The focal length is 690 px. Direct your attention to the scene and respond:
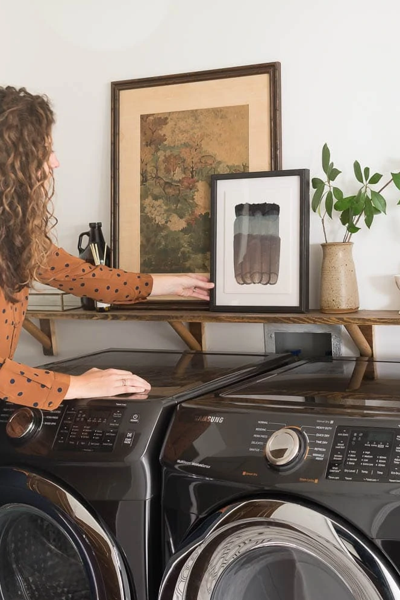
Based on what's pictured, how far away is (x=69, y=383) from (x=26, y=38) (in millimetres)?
1522

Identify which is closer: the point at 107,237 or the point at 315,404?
the point at 315,404

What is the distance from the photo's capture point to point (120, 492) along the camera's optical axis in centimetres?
147

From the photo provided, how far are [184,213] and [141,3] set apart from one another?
0.73m

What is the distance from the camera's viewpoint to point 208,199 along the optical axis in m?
2.22

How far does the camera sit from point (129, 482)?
1.46 m

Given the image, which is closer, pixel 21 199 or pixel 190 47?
pixel 21 199

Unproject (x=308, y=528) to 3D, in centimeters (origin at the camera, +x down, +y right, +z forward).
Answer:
(42, 20, 126)

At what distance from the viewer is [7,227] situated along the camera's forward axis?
1.58m

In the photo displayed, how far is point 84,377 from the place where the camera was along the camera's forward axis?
5.28ft

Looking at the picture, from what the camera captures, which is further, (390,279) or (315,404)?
(390,279)

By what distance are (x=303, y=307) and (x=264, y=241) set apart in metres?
0.23

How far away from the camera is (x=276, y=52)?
2.14 metres

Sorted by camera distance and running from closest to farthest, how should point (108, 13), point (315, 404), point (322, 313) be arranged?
point (315, 404)
point (322, 313)
point (108, 13)

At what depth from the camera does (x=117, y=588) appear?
1.48m

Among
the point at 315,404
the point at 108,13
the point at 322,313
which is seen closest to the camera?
the point at 315,404

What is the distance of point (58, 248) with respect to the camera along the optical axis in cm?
201

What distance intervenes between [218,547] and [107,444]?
323 millimetres

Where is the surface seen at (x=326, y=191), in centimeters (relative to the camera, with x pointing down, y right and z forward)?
(-33, 38, 209)

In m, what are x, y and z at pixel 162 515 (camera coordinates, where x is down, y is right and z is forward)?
(0.46, -0.08, 1.46)

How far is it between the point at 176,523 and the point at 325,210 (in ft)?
3.49

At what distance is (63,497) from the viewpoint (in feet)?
5.00

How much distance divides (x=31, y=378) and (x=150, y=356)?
64 centimetres
